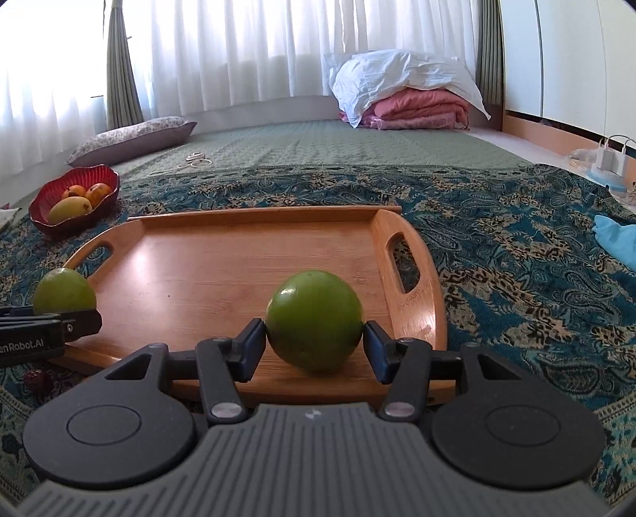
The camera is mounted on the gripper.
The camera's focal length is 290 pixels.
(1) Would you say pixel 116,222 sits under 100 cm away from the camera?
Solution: Yes.
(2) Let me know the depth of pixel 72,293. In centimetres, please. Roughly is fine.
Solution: Estimated at 17 cm.
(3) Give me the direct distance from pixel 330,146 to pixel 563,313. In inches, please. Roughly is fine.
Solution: Best guess: 33 in.
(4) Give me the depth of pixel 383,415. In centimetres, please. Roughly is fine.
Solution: About 6 cm.
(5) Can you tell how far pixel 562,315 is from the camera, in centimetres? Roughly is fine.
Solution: I'd say 19 cm.
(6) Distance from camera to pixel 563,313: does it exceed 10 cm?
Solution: Yes.
